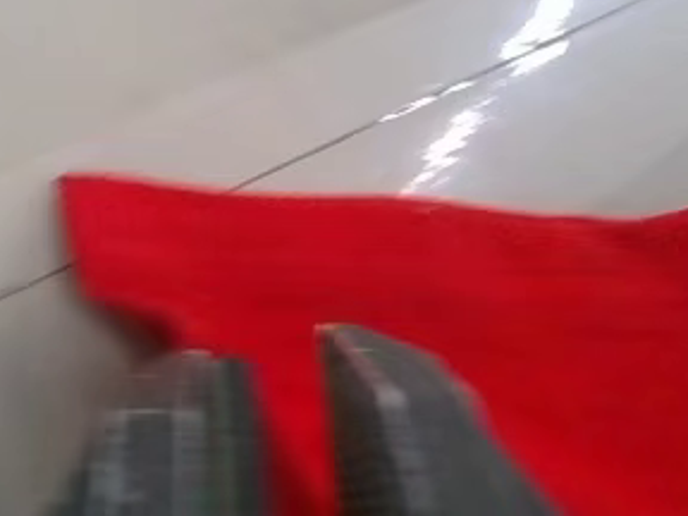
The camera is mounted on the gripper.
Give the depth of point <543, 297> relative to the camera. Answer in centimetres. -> roughly 14.7 cm
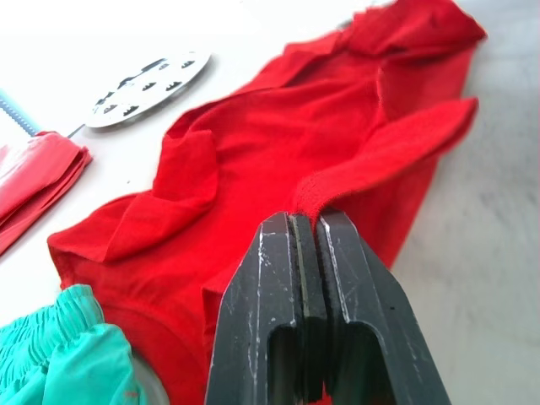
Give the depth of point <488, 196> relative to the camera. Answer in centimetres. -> roughly 14.9 cm
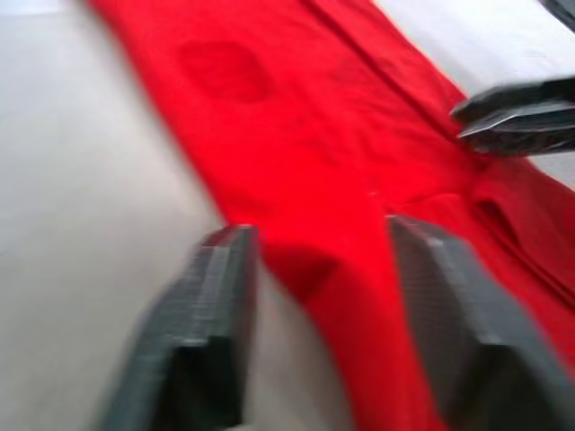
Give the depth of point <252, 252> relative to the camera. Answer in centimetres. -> roughly 8.2 cm
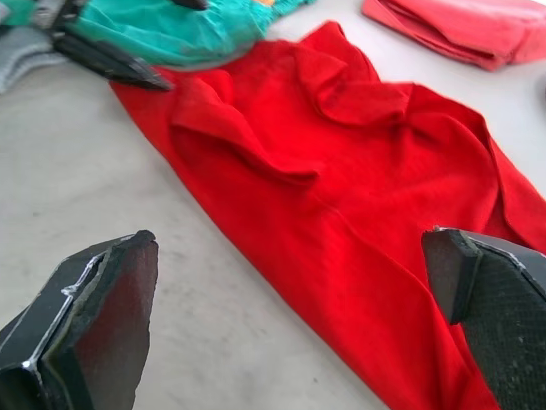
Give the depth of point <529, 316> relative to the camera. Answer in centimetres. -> roughly 6.6 cm
